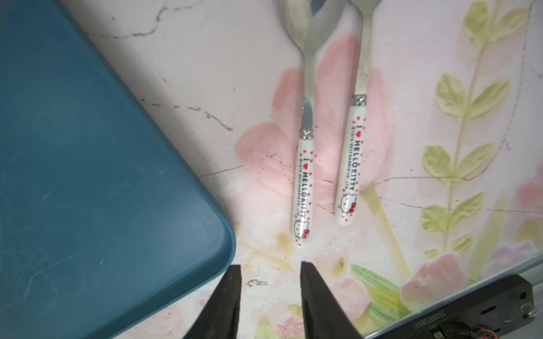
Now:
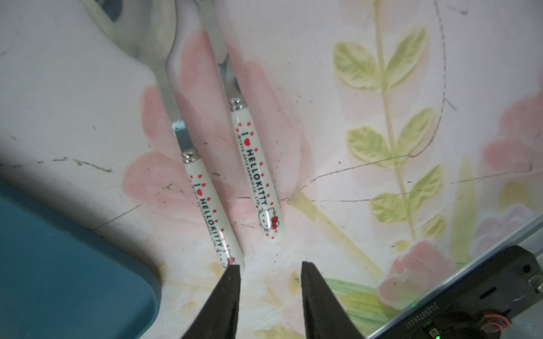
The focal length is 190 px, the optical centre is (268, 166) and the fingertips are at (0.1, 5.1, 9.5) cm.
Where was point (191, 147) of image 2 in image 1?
[310, 127]
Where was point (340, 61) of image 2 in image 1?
[441, 88]
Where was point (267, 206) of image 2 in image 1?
[352, 192]
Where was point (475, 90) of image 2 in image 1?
[528, 138]
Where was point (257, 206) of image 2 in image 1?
[344, 190]
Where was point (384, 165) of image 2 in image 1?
[443, 181]
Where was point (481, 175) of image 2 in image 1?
[510, 209]
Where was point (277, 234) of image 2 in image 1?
[351, 218]
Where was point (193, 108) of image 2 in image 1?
[319, 95]
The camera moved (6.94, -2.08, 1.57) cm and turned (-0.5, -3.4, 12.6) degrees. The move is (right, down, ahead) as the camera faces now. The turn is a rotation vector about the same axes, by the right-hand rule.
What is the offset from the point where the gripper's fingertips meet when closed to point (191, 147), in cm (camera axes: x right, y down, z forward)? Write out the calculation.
Match in image 1: (310, 127)
Lens distortion: small
With the camera's turn undone = (310, 127) rotated by (0.5, 3.4, -12.6) degrees = (312, 115)
Disparity in x = 312 - 191 = 121 px
Pixels from centre = 312 - 268 = 44 px
Depth = (focal length · move right - pixels from centre · move ahead) / disparity = (190 · 6.94 - 44 · 1.57) / 121 = (1318.6 - 69.08) / 121 = 1249.52 / 121 = 10.3 cm
Right of the camera = (x - centre x) · depth / focal length = (191 - 268) · 10.3 / 190 = -4.2 cm
Down from the camera = (y - centre y) · depth / focal length = (147 - 166) · 10.3 / 190 = -1.0 cm
From the fingertips = (right, down, depth) - fingertips = (-4.2, -1.0, 10.3) - (0.1, 5.1, 9.5) = (-4.3, -6.1, 0.8) cm
Would the fingertips close on that exact spot? no
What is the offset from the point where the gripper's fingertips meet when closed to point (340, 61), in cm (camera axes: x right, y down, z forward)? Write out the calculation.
Match in image 1: (441, 88)
Lens distortion: small
With the camera's turn undone = (441, 88) rotated by (0.5, 3.4, -12.6) degrees = (440, 42)
Disparity in x = 440 - 340 = 100 px
Pixels from centre = 440 - 268 = 172 px
Depth = (focal length · move right - pixels from centre · move ahead) / disparity = (190 · 6.94 - 172 · 1.57) / 100 = (1318.6 - 270.04) / 100 = 1048.56 / 100 = 10.5 cm
Right of the camera ≈ 4.0 cm
Down from the camera ≈ -5.4 cm
From the fingertips = (right, down, depth) - fingertips = (4.0, -5.4, 10.5) - (0.1, 5.1, 9.5) = (3.9, -10.5, 1.0) cm
Would the fingertips close on that exact spot? no
